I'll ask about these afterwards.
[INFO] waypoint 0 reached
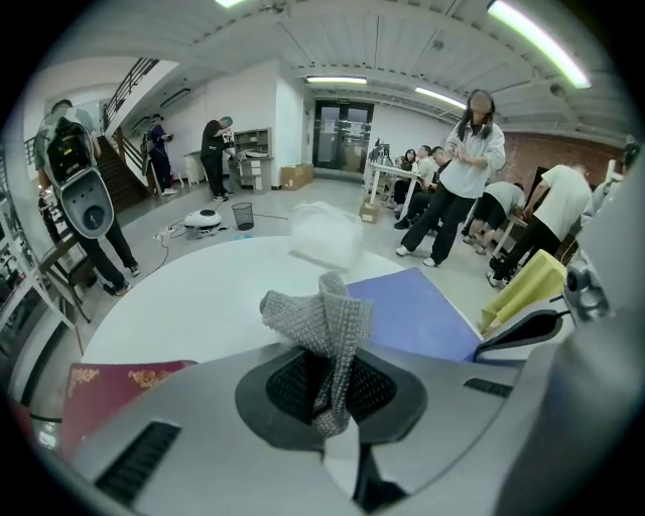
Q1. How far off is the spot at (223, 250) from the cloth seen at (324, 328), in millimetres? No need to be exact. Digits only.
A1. 211

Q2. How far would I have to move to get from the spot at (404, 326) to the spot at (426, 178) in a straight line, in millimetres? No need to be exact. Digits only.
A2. 2489

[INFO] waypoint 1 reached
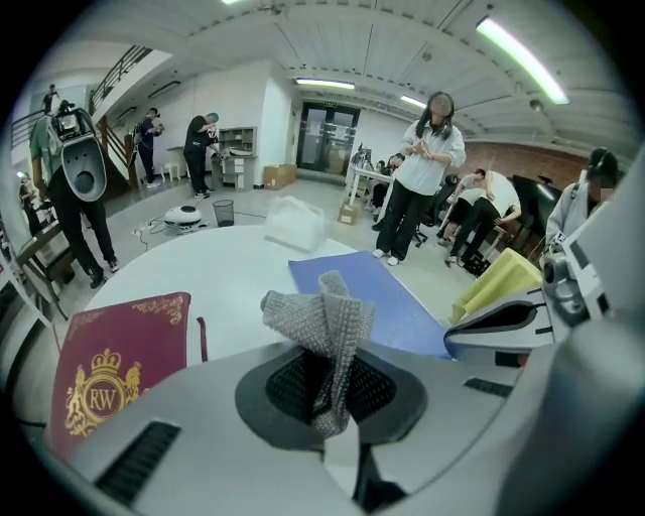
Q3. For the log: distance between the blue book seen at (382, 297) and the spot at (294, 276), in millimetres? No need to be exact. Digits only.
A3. 118

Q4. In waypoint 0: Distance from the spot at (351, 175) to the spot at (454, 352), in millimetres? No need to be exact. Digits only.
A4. 5307

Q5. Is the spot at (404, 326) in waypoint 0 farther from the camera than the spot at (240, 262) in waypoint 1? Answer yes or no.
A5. No.

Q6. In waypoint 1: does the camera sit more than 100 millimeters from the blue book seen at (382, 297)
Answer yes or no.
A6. Yes.

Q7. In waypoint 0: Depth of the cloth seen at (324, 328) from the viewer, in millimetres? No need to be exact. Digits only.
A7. 76

